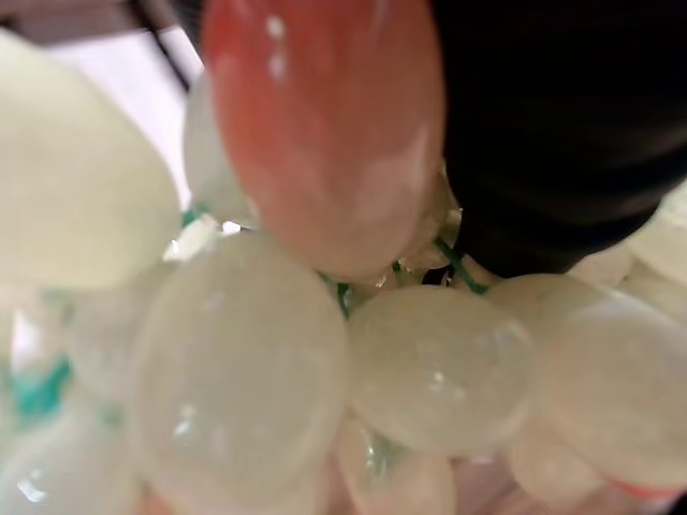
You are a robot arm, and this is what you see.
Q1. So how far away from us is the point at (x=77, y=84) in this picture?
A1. It's about 9.7 cm away.

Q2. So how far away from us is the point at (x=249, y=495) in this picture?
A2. It's about 6.4 cm away.

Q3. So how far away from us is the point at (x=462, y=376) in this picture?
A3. It's about 6.4 cm away.

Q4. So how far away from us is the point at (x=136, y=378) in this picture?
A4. It's about 6.5 cm away.

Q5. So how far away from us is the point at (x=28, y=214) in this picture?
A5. It's about 6.1 cm away.

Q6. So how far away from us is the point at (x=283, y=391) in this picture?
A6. It's about 6.5 cm away.

